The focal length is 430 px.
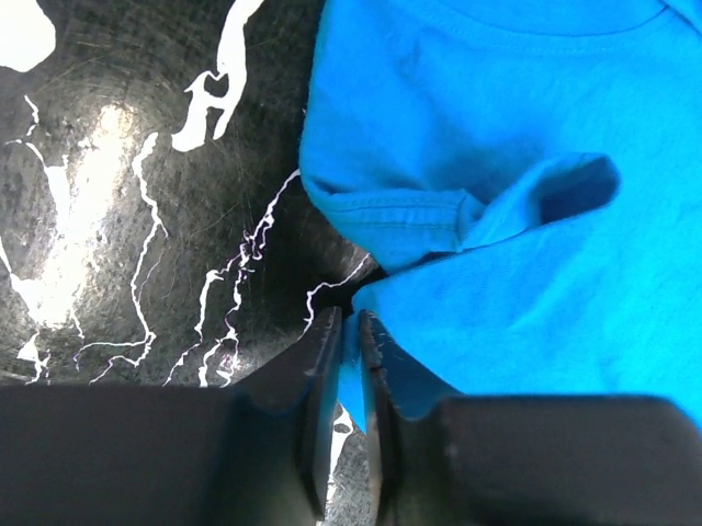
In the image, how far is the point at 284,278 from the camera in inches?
5.64

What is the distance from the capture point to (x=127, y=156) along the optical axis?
12.0cm

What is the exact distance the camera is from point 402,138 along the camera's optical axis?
136 mm

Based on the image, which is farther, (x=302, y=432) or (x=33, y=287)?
(x=33, y=287)

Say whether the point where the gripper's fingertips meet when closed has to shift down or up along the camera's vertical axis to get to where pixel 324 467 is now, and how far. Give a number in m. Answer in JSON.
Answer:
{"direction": "down", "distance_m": 0.031}

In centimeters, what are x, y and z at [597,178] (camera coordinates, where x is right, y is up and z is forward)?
(8.2, 3.0, 14.2)

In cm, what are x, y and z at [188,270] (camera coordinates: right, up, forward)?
(-5.2, -0.1, 13.4)

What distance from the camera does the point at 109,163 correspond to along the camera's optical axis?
119mm

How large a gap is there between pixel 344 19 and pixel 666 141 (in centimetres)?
13.0

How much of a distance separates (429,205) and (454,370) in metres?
0.07

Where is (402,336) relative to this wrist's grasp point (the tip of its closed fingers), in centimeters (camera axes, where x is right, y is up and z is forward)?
(2.0, -0.7, 0.9)

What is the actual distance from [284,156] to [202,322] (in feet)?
0.20

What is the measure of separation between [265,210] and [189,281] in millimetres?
33

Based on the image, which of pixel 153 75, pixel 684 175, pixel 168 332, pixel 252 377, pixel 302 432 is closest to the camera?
pixel 302 432

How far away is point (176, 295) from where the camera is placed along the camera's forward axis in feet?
0.45

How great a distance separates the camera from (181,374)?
5.69 inches

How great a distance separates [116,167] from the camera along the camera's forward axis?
120mm

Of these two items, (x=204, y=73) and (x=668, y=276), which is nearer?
(x=204, y=73)

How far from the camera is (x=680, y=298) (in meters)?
0.19

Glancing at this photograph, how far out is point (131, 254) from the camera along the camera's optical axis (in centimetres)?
12.8

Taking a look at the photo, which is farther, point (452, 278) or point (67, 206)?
point (452, 278)

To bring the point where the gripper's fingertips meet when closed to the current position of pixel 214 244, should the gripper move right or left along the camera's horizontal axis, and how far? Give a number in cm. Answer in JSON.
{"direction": "left", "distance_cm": 4.1}

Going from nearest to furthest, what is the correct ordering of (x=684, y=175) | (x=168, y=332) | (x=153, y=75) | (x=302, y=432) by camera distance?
1. (x=302, y=432)
2. (x=153, y=75)
3. (x=168, y=332)
4. (x=684, y=175)

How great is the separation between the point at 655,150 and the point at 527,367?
0.10 m

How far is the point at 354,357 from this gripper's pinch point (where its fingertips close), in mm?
14

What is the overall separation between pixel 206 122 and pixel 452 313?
0.344ft

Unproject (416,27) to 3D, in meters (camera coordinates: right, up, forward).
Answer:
(0.018, 0.070, 0.123)
